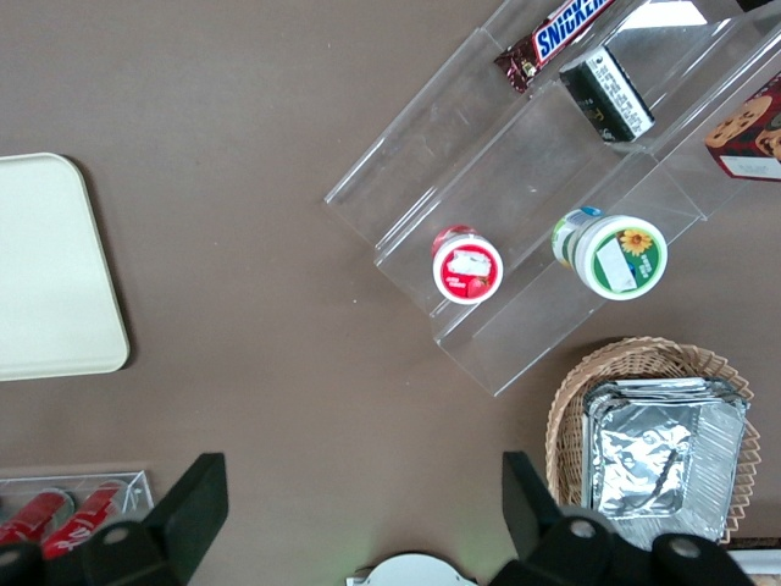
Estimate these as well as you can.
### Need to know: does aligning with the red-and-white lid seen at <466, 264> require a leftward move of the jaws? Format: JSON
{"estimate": false}

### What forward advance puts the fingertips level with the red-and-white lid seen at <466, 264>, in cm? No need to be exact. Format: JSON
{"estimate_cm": 22}

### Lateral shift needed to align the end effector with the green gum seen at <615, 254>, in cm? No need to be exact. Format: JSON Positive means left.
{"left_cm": -15}

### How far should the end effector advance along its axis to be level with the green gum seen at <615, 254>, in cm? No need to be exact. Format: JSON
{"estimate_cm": 15}

